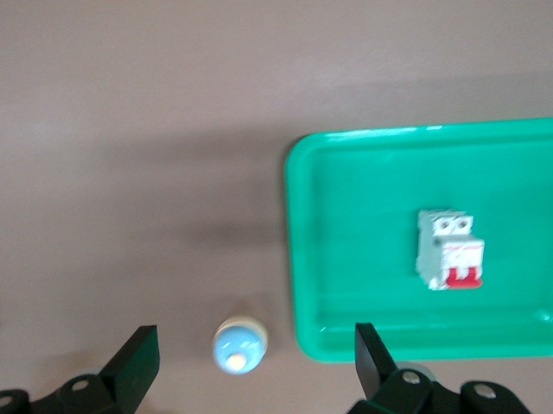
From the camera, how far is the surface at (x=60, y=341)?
Roughly 431 millimetres.

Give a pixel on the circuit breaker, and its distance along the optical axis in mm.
(x=449, y=249), 309 millimetres

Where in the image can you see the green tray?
(x=363, y=259)

